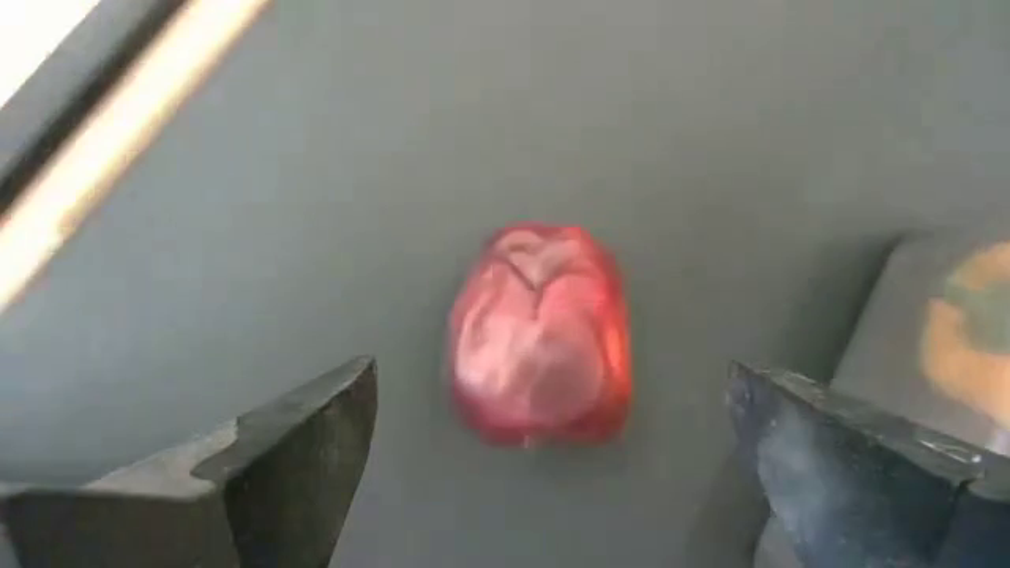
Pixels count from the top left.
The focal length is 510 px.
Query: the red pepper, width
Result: About 5.3 centimetres.
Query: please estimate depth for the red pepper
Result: Close to 14.5 centimetres.
